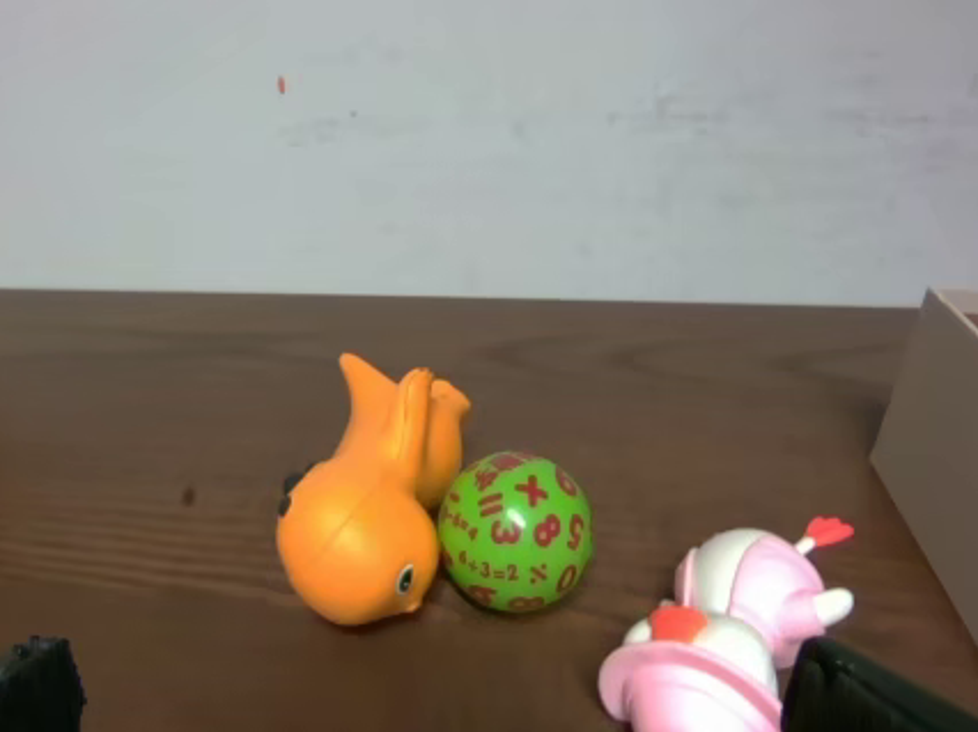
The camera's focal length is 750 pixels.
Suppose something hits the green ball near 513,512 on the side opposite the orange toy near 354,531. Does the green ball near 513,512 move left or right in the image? Left.
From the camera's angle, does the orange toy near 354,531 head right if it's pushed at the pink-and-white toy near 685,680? Yes.
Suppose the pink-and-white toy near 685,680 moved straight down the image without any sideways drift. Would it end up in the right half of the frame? Yes.
